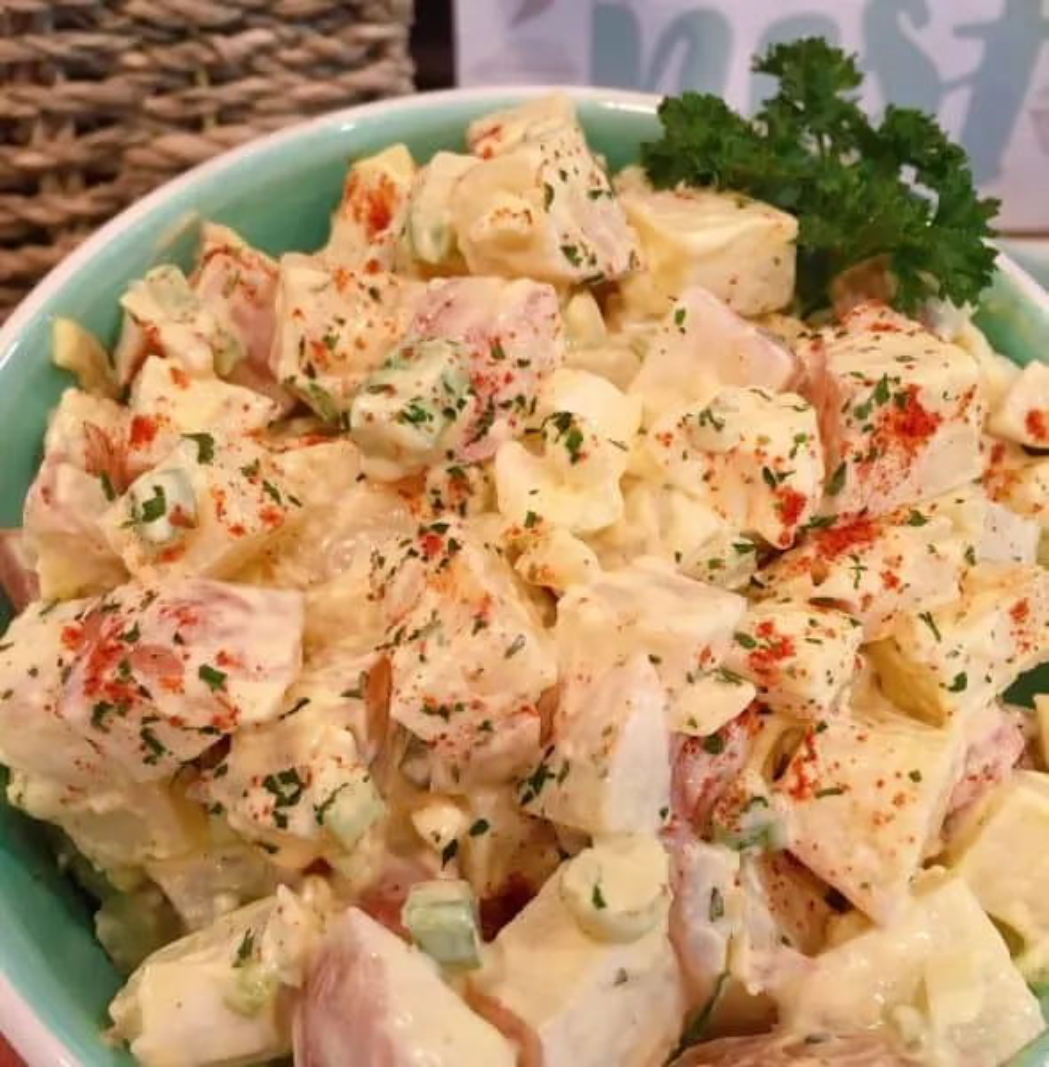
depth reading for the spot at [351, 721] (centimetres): 35.2
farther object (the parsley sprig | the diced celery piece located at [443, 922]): parsley sprig
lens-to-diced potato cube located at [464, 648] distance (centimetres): 34.7
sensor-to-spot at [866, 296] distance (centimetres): 41.8
